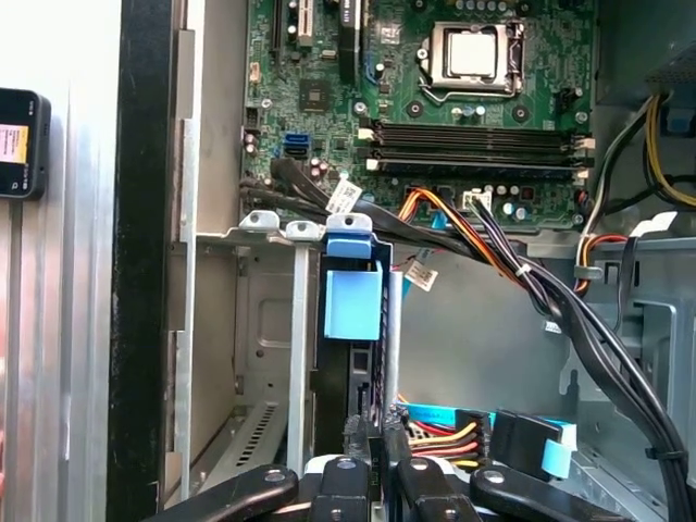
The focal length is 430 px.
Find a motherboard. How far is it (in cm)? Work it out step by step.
Position in the image: (460, 98)
Edge pixels: (246, 112), (591, 115)
Apparent span = √((591 − 246)² + (115 − 112)²) = 345 px
Actual span ≈ 24.2 cm
Distance from the camera = focal length × actual span ÷ apparent span = 430 × 24.2 ÷ 345 = 30.2 cm
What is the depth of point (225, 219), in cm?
27.0
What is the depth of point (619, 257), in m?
0.257
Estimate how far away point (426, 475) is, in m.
0.104
